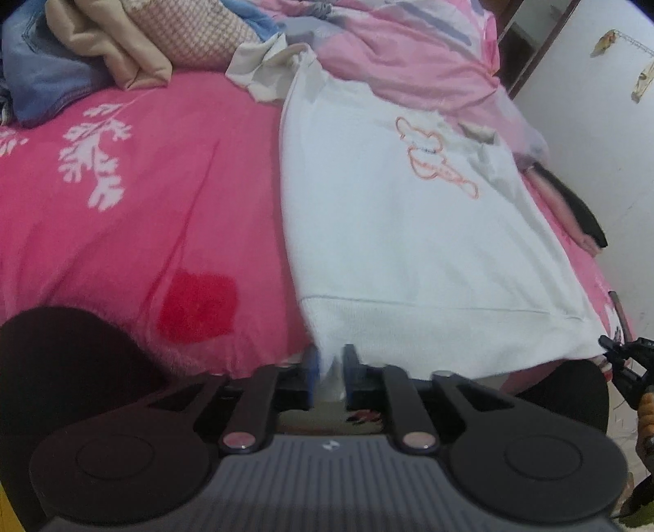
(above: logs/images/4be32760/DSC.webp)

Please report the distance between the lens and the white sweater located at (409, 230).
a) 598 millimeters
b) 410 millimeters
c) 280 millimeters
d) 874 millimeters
c) 280 millimeters
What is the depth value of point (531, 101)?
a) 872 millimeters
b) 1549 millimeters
b) 1549 millimeters
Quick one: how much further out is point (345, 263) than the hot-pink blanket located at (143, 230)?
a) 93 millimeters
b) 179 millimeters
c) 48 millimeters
c) 48 millimeters
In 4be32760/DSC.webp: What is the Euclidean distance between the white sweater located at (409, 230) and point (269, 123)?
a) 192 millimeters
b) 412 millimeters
a) 192 millimeters
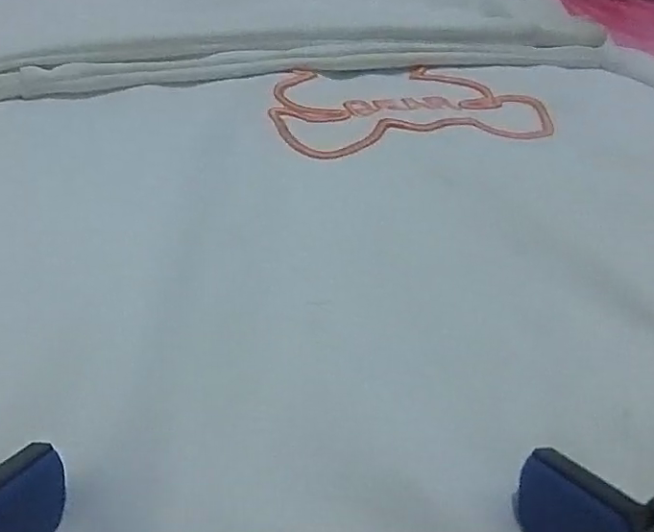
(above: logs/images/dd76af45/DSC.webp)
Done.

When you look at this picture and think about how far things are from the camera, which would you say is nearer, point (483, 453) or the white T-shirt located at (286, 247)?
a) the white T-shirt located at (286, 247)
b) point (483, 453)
b) point (483, 453)
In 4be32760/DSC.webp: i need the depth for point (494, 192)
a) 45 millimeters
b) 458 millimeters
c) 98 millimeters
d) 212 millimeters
b) 458 millimeters
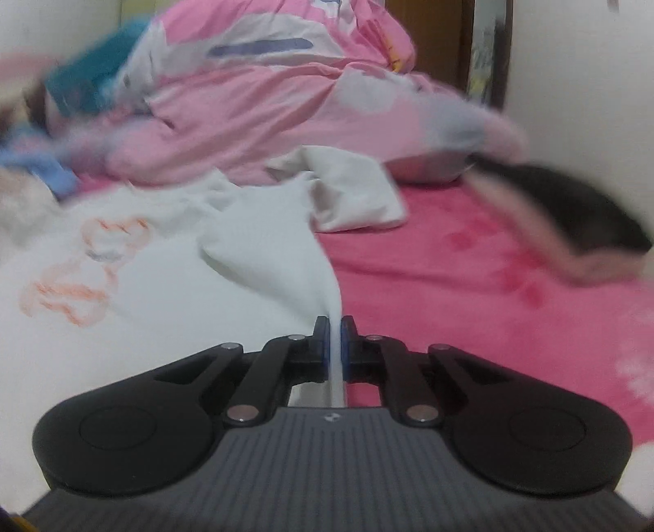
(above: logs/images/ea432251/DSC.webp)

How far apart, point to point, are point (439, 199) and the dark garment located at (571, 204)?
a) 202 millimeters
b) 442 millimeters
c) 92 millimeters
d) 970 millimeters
a) 202 millimeters
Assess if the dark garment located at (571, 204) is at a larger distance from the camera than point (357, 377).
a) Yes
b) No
a) Yes
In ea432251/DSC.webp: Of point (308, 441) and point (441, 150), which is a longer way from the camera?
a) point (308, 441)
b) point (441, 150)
b) point (441, 150)
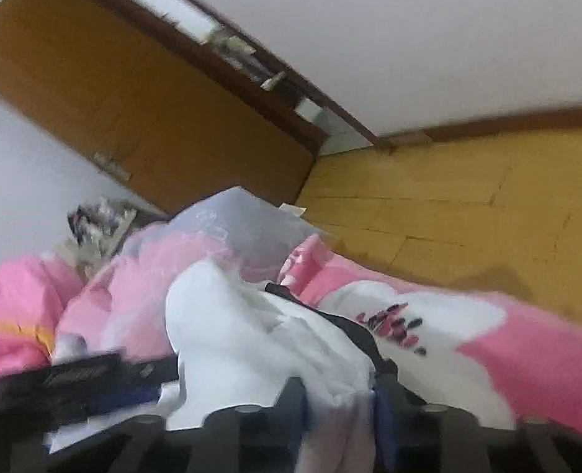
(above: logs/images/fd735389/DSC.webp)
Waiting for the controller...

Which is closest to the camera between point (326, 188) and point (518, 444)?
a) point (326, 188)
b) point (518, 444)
b) point (518, 444)
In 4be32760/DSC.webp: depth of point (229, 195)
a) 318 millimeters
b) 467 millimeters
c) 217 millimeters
c) 217 millimeters
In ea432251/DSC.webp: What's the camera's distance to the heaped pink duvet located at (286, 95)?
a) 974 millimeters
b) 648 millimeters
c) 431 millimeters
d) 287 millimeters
c) 431 millimeters
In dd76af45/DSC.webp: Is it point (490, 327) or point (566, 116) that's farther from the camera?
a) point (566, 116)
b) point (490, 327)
a) point (566, 116)
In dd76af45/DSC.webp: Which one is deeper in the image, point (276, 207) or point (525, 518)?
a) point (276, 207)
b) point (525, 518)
a) point (276, 207)
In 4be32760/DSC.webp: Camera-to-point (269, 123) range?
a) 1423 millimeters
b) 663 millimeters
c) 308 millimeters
c) 308 millimeters
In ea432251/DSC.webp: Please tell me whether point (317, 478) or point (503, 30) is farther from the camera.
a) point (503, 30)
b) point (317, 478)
a) point (503, 30)
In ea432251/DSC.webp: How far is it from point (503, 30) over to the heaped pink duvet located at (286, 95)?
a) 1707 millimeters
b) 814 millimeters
a) 1707 millimeters
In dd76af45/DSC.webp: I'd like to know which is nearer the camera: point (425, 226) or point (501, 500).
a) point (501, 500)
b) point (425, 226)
a) point (501, 500)
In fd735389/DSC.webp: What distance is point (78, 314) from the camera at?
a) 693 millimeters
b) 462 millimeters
a) 693 millimeters
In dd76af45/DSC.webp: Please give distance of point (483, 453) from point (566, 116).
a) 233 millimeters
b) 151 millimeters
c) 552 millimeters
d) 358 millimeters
a) 233 millimeters
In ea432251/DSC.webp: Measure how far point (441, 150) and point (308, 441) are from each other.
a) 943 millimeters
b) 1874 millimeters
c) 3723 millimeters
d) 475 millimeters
d) 475 millimeters
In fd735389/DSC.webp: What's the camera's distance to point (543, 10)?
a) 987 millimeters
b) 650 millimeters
b) 650 millimeters
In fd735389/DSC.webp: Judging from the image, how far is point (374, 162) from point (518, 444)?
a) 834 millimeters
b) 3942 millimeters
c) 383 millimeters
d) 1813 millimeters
d) 1813 millimeters
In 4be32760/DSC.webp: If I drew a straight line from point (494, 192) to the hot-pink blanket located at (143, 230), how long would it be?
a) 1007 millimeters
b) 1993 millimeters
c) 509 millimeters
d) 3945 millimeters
c) 509 millimeters
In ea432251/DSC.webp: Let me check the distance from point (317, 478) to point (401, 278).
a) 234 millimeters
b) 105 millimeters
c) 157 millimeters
a) 234 millimeters
